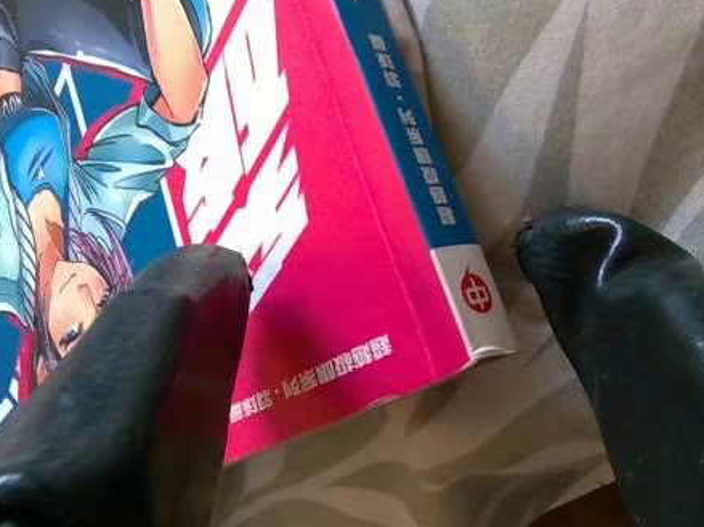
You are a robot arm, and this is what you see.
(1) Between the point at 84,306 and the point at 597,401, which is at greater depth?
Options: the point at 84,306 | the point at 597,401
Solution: the point at 84,306
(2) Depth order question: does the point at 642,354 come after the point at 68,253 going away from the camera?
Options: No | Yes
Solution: No
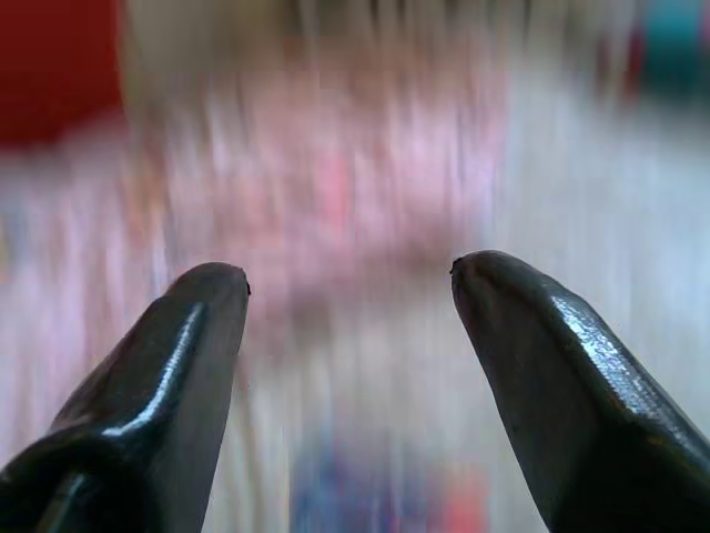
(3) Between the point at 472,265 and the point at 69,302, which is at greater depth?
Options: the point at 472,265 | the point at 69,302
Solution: the point at 69,302
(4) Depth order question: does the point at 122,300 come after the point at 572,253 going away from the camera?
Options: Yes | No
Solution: No
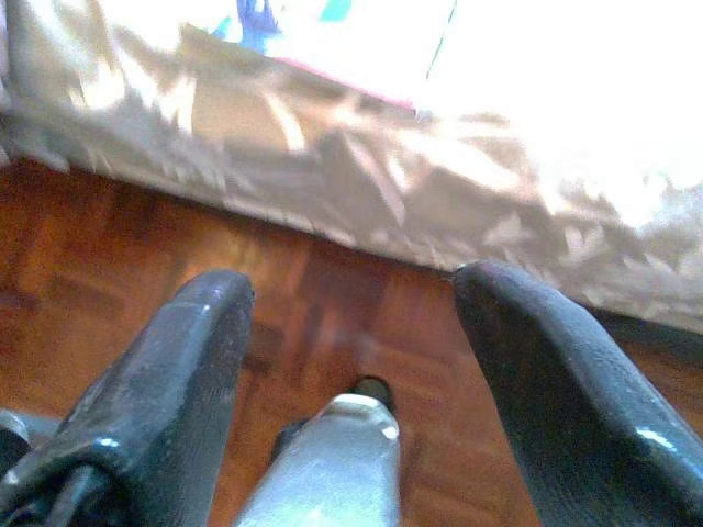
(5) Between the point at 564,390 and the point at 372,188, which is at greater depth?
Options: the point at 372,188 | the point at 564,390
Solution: the point at 372,188
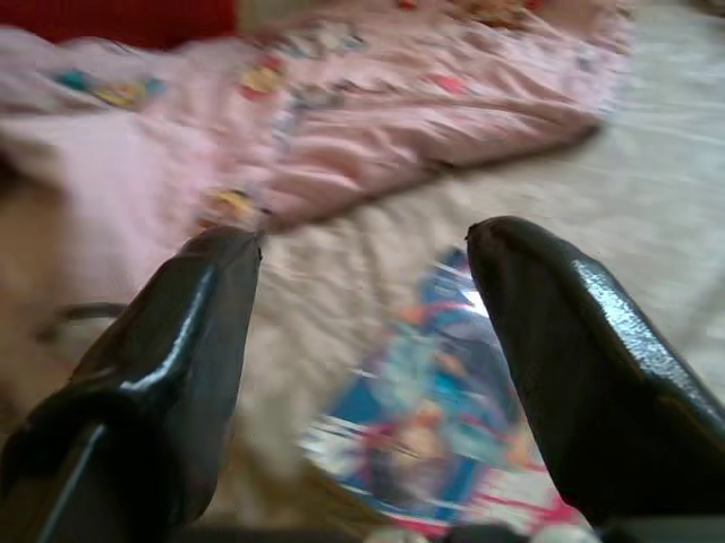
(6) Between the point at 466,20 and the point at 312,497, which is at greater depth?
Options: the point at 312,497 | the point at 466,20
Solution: the point at 466,20
